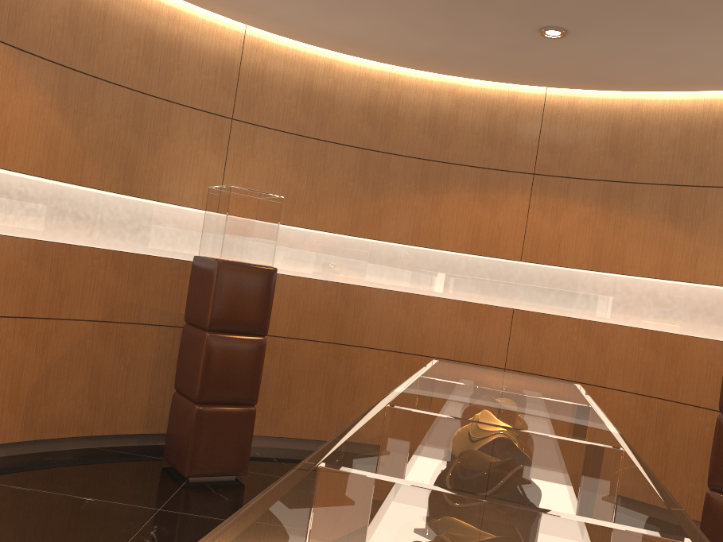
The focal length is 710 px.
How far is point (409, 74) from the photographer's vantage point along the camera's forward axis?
6.02 m

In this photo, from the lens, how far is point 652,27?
4351 millimetres

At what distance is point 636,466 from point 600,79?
15.2 ft

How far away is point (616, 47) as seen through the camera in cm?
476

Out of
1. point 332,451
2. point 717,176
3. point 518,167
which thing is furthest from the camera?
point 518,167

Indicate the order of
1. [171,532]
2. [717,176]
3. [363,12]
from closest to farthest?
[171,532], [363,12], [717,176]

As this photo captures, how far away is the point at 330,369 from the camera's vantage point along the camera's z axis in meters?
5.95

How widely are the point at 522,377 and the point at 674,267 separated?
3.26 meters

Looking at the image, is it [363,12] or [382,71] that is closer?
[363,12]

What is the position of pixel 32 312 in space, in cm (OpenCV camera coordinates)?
(-216, 27, 465)

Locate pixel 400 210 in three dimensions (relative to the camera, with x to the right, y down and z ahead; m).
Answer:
(0.33, -0.51, 6.02)

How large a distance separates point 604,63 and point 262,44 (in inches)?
103

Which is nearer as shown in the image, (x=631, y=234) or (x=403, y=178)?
(x=631, y=234)

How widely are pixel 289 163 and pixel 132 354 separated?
195 cm

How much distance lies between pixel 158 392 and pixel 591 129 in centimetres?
407

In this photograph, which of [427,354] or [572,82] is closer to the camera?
[572,82]

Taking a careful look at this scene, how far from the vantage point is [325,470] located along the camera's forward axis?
106 centimetres

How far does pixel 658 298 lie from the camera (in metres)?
5.51

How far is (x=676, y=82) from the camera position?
17.3 feet

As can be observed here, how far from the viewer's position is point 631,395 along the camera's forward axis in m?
5.55

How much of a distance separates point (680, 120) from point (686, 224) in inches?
32.6

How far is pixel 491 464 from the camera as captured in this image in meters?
1.25

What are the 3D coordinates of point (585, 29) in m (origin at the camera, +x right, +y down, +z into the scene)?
(1.44, -1.55, 4.55)
